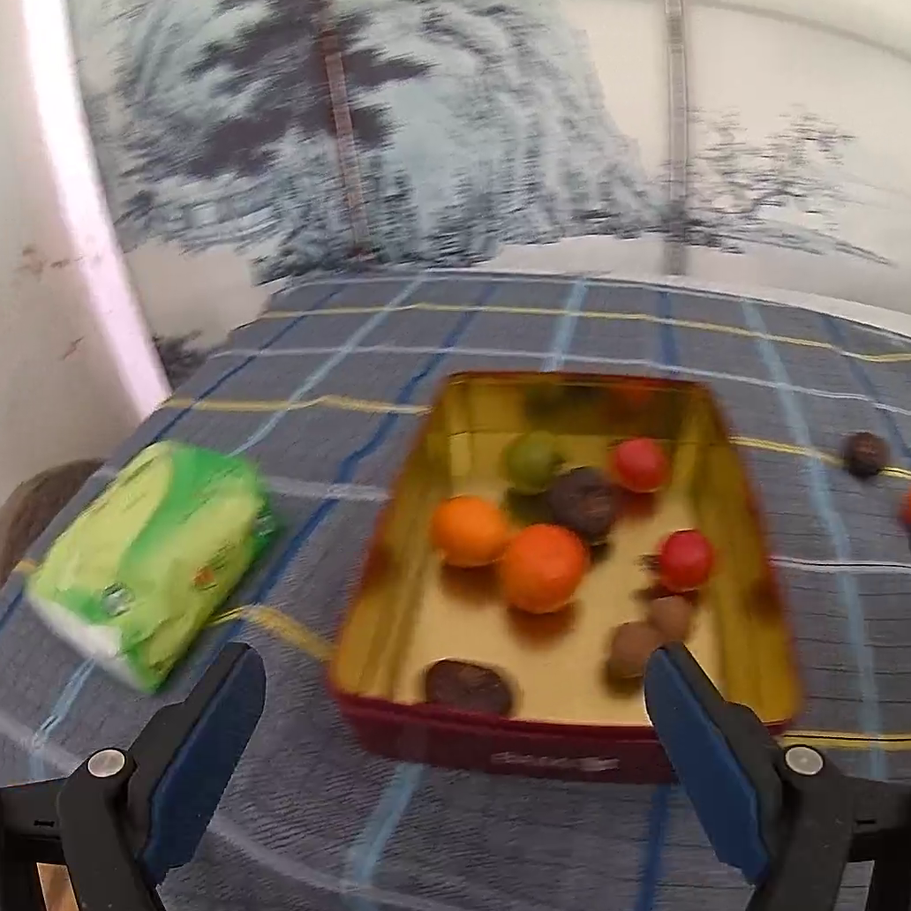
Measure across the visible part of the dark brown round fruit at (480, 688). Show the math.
Real size ≈ 3.5 cm
Edges: (424, 676), (512, 696)
Size in pixels = √((512 − 424)² + (696 − 676)²) = 90 px
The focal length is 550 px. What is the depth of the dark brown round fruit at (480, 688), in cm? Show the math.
Depth = focal length × real size / size in pixels = 550 × 3.5 / 90 = 21.4 cm
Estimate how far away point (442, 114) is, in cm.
63.6
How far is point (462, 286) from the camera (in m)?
0.635
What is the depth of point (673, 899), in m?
0.145
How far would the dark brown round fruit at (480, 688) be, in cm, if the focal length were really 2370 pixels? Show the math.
Depth = focal length × real size / size in pixels = 2370 × 3.5 / 90 = 92.2 cm
